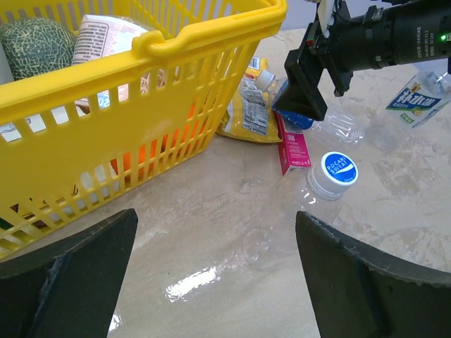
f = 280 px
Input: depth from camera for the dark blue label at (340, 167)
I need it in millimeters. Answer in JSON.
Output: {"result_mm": 200}
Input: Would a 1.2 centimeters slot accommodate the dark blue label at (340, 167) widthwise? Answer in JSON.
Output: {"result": false}
